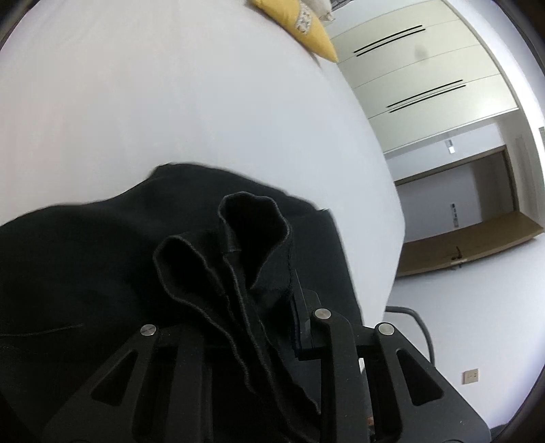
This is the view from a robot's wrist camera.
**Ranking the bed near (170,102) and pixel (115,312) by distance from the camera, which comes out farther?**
That's the bed near (170,102).

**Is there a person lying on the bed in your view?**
No, nobody is there.

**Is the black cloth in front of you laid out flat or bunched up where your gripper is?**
It is bunched up at the gripper.

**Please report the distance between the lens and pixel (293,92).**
40.8 cm, roughly.

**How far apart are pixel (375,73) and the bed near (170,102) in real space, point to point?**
Straight line: 293.4 cm.

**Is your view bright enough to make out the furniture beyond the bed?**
Yes, the room is lit well enough to see the pale furniture clearly.

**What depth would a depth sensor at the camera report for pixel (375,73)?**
About 195.1 cm from the camera.

